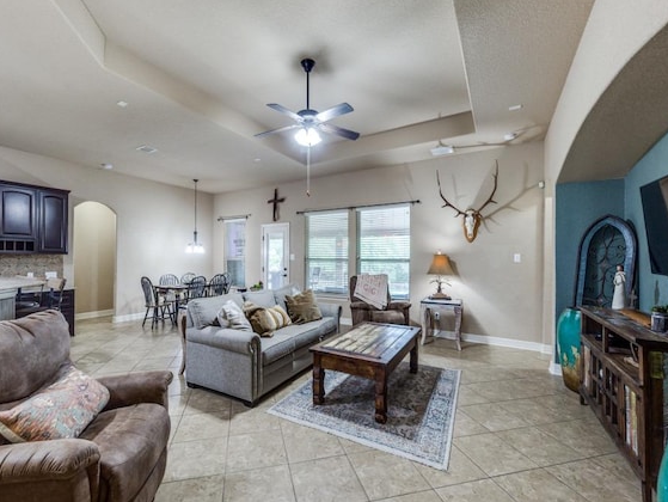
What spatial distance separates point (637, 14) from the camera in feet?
4.94

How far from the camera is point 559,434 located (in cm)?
249

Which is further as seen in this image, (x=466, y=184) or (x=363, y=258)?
(x=363, y=258)

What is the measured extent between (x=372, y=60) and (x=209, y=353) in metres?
3.26

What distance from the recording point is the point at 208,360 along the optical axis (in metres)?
2.98

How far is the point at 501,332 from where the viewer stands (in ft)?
15.8

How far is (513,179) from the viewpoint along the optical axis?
4761 millimetres

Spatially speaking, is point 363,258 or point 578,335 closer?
point 578,335

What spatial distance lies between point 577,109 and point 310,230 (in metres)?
4.76

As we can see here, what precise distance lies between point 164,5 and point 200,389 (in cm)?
336

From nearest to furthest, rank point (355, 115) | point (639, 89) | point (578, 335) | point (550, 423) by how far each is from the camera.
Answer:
point (639, 89) < point (550, 423) < point (578, 335) < point (355, 115)

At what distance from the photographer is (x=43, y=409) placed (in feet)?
4.55

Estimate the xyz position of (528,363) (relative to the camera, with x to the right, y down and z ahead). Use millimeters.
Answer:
(2402, 1406, 4049)

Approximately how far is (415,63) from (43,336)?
12.3 ft

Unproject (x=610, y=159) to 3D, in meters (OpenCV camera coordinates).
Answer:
(2.51, -0.83, 3.05)

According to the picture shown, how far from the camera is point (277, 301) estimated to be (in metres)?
4.23

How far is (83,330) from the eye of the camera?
5.43 metres

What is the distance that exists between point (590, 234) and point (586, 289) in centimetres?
59

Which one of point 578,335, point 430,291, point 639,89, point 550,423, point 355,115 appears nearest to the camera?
point 639,89

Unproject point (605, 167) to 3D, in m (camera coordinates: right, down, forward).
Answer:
(2.61, -0.80, 3.23)

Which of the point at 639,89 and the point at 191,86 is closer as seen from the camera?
the point at 639,89

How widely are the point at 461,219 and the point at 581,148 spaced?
2.29 m

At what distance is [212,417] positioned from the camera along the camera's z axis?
8.55 ft
